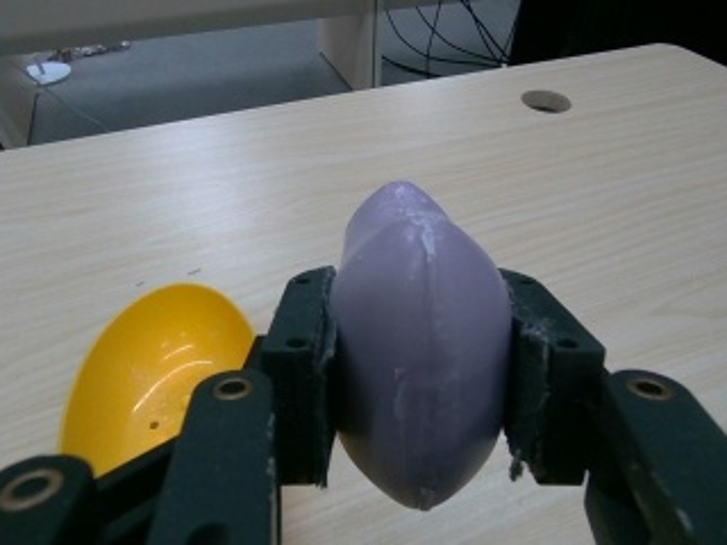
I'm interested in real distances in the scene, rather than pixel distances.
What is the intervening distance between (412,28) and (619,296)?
234.0cm

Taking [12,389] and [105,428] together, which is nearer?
[105,428]

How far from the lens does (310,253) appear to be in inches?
13.33

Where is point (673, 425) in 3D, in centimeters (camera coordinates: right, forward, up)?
(3.9, 6.0, -1.9)

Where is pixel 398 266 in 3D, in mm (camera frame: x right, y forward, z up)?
(6, 80, 1)

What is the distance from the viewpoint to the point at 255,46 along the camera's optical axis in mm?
2526

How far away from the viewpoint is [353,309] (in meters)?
0.085

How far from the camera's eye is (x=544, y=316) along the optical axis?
3.33 inches

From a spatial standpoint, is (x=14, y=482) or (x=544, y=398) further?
(x=544, y=398)

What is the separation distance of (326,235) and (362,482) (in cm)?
17.7

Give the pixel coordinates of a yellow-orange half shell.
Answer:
(155, 369)

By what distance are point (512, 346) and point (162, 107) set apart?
2246 millimetres

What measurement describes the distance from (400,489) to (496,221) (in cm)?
31.1

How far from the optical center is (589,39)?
1346 millimetres

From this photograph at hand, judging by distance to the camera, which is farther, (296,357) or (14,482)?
(296,357)

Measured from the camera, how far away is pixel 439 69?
208.0 centimetres

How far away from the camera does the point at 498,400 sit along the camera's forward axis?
0.085 m

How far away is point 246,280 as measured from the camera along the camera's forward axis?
318mm
